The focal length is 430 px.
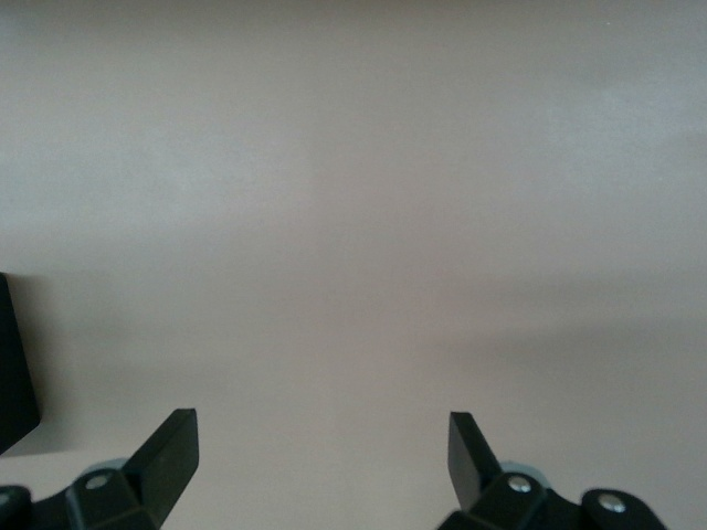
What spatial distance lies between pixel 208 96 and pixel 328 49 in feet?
0.521

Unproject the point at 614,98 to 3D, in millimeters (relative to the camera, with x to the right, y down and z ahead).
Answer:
(308, -200, 505)

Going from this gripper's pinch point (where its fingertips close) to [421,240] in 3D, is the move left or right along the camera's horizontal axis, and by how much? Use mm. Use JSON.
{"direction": "right", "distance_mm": 92}

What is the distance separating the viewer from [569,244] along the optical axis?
52.7 centimetres

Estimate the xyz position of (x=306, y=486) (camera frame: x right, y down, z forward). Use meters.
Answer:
(-0.068, 0.299, 0.578)

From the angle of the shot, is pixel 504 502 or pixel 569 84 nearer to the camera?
pixel 504 502

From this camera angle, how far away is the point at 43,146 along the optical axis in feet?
1.770

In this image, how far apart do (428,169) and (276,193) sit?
190 mm

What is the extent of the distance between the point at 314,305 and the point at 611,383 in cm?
39.5

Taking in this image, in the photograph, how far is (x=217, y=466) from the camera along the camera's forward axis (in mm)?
580

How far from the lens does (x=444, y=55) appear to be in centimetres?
50.7

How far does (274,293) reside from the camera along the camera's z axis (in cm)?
55.0

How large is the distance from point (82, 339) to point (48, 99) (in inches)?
12.21

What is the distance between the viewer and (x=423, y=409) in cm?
55.9

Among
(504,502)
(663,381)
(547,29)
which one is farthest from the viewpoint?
(663,381)

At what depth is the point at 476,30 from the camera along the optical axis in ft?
1.649

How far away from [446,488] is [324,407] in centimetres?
19.7

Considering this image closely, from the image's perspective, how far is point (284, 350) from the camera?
0.558m

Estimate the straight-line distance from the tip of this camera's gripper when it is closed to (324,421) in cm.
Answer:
42.9

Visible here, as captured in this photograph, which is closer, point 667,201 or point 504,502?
point 504,502

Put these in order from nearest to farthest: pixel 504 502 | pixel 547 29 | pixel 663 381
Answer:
1. pixel 504 502
2. pixel 547 29
3. pixel 663 381

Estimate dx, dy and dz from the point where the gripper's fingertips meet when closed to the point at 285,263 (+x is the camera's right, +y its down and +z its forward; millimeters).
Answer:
(-79, -64, 381)

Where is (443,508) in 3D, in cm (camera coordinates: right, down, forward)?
(11.8, 32.6, 57.2)

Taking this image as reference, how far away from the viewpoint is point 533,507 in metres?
0.097

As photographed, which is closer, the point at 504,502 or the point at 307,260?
the point at 504,502

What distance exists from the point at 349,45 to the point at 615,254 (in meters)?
0.414

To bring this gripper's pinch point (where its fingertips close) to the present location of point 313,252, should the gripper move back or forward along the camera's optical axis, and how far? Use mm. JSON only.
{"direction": "forward", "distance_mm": 378}
